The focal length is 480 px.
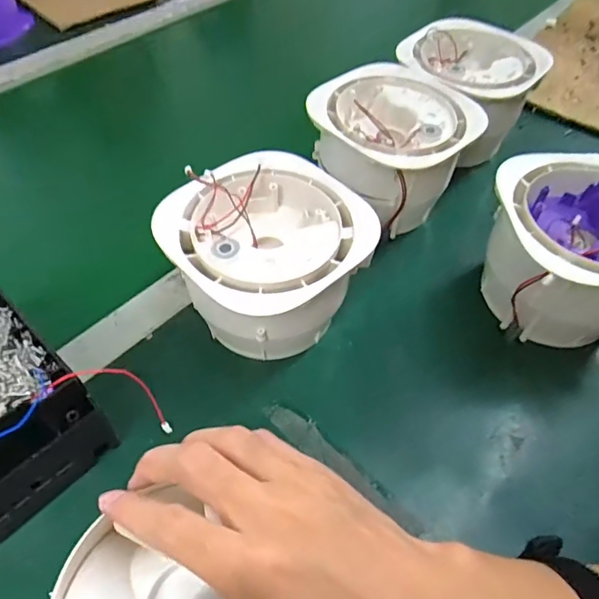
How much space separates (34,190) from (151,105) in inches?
13.31

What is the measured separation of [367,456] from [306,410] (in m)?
0.055

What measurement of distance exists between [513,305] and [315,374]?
0.165 metres

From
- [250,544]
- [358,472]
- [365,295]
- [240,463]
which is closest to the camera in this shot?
[250,544]

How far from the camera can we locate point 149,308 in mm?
415

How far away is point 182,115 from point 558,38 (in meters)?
0.759

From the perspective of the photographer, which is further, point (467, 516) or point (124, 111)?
point (124, 111)

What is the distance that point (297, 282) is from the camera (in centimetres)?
32.1

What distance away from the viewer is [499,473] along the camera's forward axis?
1.109 ft

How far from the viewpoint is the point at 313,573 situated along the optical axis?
182mm

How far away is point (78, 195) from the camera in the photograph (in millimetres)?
1153

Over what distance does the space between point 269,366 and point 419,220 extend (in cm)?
21.0

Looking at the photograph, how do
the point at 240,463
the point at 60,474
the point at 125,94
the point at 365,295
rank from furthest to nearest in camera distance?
1. the point at 125,94
2. the point at 365,295
3. the point at 60,474
4. the point at 240,463

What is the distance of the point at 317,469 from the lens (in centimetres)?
22.5

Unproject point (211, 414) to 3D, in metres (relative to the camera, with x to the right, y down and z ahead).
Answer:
(-0.065, 0.085, 0.358)

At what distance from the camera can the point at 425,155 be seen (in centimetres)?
41.1

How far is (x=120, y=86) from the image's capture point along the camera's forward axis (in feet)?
3.487

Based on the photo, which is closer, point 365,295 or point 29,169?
point 365,295

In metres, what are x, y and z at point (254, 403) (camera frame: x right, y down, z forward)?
(-0.034, 0.078, 0.366)

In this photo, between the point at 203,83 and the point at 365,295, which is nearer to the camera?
the point at 365,295

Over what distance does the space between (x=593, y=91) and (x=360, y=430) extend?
634mm

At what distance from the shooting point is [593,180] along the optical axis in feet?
1.314

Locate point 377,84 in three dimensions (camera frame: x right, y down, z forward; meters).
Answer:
(0.075, -0.208, 0.469)
